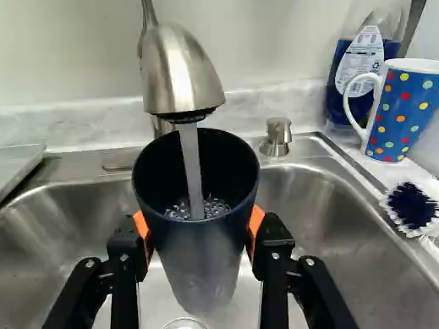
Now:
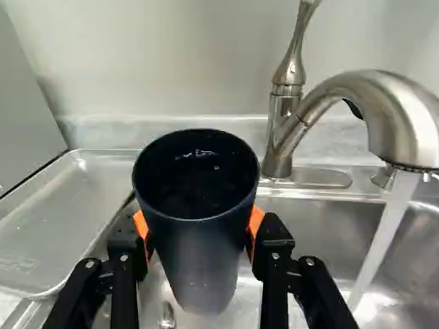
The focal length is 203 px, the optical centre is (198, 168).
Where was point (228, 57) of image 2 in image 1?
[104, 33]
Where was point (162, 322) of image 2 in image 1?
hidden
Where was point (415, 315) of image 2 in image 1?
hidden
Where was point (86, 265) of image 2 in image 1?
on the gripper
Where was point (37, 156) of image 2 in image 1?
out of view
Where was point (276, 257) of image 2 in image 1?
on the gripper
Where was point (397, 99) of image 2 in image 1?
[163, 49]
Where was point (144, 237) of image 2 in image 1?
on the gripper
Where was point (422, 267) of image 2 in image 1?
[306, 222]
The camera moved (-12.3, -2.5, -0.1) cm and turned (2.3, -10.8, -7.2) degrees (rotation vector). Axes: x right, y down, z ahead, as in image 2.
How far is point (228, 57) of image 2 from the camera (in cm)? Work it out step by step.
In image 1: (104, 33)
Lens distortion: small
Corrected for the turn = (104, 33) rotated by (-2.3, 10.8, 7.2) degrees = (164, 44)
Disparity in x = 164 − 228 = -64 px
Pixels from centre = 164 − 198 = -34 px
Depth = (focal length × move right − pixels from centre × move ahead) / disparity = (203 × (-12.3) − (-34) × (-0.1)) / (-64) = (-2496.9 − 3.4) / (-64) = -2500.3 / (-64) = 39.1 cm
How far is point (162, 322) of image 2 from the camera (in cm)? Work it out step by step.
In image 1: hidden, so can't triangulate
Depth ≈ 37.9 cm
